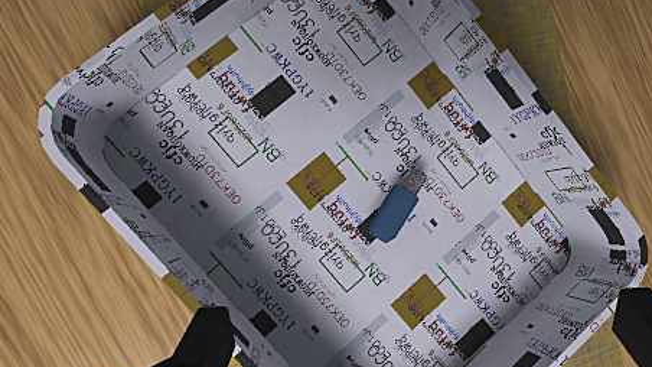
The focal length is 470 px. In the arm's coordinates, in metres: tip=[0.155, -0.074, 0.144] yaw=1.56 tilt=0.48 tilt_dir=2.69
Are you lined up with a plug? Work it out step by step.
Plug: pixel (397, 205)
Going straight down, the gripper lands at: (338, 262)
Gap right in the image ≈ 0.036 m
Gap up in the image ≈ 0.033 m
Image right, in the arm's axes = (cos(yaw), sin(yaw)) = (cos(1.56), sin(1.56)) = (0.011, 1.000)
Image up, in the arm's axes = (-sin(yaw), cos(yaw)) = (-1.000, 0.011)
Move = gap right × image right + gap up × image up = 0.036 × (0.011, 1.000) + 0.033 × (-1.000, 0.011) = (-0.033, 0.036) m
Target = tip + move = (0.155, -0.074) + (-0.033, 0.036) = (0.122, -0.038) m
Length of the move = √((-0.033)² + 0.036²) = 0.049 m
Lined up (within 0.02 m)? 0.049 ≥ 0.02, so no
